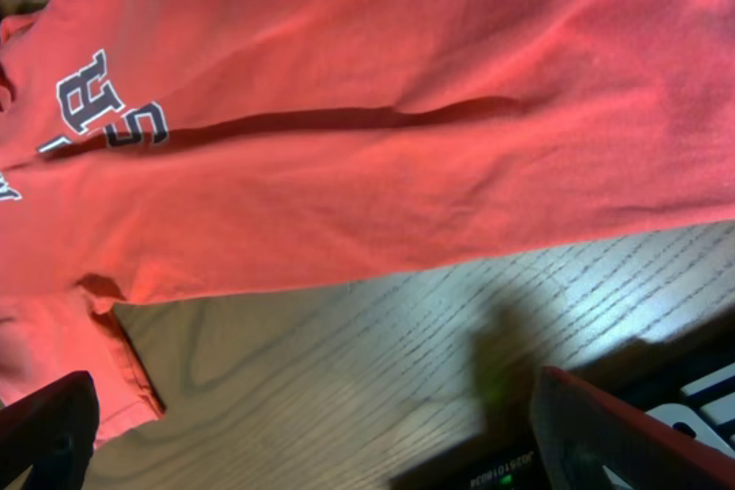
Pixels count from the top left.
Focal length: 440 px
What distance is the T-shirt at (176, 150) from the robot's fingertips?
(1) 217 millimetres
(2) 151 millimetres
(1)
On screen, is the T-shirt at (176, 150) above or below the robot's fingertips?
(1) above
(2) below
(1)
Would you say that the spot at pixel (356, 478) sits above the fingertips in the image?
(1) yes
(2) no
(2)
